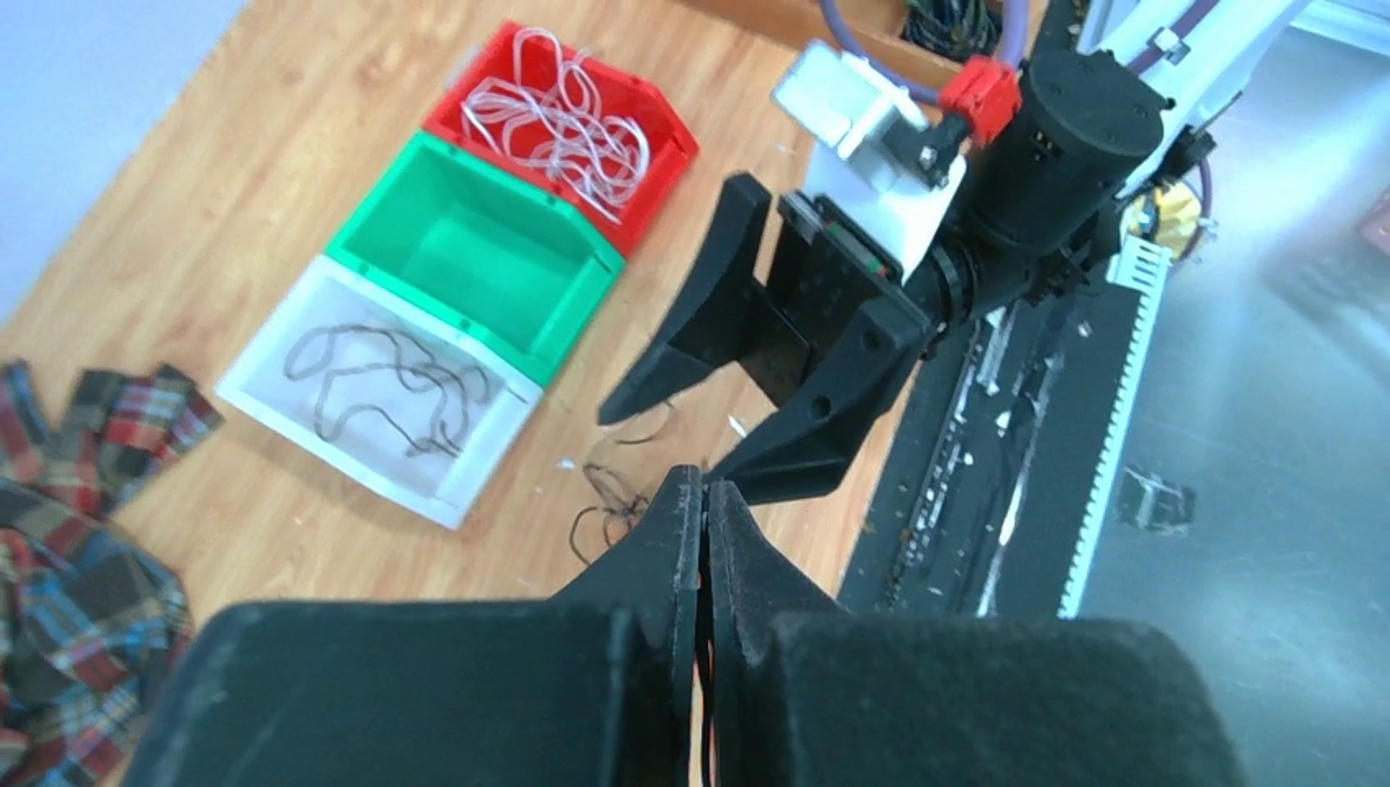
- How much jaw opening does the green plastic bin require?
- Best guess: 119 mm.
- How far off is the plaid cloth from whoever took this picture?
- Its depth is about 492 mm.
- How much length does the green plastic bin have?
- I'd guess 183 mm.
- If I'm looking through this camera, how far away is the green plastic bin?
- Around 595 mm.
